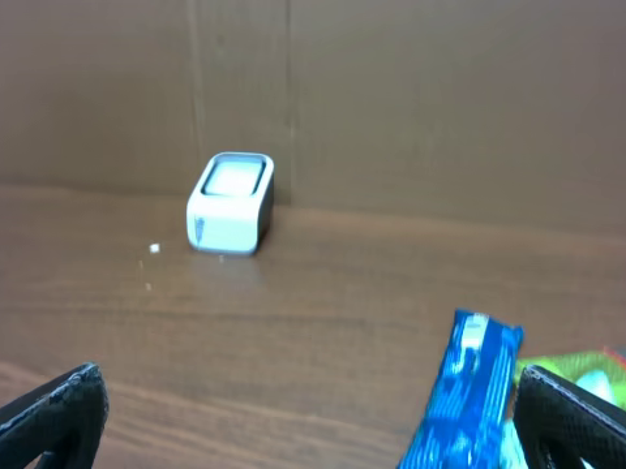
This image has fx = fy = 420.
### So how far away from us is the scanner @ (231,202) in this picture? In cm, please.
It's about 49.6 cm away.

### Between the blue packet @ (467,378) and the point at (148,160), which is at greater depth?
The point at (148,160) sits farther back.

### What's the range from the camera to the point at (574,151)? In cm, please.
I'd estimate 53.0 cm.

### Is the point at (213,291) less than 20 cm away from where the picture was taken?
No

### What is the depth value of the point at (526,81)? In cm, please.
That's 51.0 cm.

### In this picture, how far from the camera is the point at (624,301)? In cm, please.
The depth is 42.7 cm.

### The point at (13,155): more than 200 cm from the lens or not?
No

